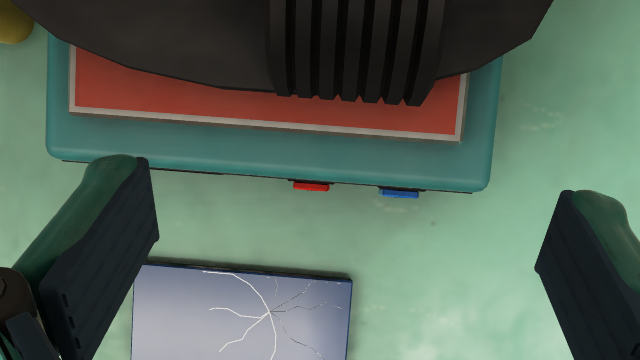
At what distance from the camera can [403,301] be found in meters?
0.379

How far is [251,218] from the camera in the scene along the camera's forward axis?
0.378 meters

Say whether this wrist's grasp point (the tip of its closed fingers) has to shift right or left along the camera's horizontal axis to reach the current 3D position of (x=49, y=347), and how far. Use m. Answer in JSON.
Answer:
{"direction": "left", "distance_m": 0.049}

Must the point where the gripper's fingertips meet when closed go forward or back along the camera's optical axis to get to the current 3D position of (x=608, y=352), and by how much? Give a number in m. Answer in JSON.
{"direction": "back", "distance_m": 0.035}

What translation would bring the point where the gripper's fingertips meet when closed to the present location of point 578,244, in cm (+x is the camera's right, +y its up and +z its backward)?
(4.7, -0.6, 2.0)

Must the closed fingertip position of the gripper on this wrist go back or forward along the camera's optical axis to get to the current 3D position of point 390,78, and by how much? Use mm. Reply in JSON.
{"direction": "forward", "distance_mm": 93}

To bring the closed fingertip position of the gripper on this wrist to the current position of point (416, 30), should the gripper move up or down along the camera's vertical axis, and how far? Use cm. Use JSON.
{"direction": "up", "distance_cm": 6.6}

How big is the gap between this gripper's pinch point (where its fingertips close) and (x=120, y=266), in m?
0.054

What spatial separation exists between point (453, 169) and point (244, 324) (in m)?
0.184

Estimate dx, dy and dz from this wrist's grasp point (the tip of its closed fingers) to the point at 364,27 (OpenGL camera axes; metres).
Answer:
(0.010, 0.067, -0.078)

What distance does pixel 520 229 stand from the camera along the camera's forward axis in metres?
0.371

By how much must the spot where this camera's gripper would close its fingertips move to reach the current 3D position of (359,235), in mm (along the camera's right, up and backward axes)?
(20, -30, -240)

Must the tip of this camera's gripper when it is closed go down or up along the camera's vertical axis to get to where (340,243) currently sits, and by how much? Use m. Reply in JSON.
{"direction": "down", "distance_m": 0.036}

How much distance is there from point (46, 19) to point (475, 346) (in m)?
0.327

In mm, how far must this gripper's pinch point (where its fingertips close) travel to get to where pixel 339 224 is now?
241

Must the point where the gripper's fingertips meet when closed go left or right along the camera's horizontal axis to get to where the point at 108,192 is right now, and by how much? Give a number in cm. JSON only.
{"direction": "left", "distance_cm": 5.2}

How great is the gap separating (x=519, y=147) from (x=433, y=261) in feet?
0.313

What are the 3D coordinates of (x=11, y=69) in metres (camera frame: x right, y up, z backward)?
(-0.210, 0.075, -0.374)

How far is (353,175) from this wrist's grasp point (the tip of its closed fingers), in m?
0.152

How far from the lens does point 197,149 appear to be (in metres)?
0.289
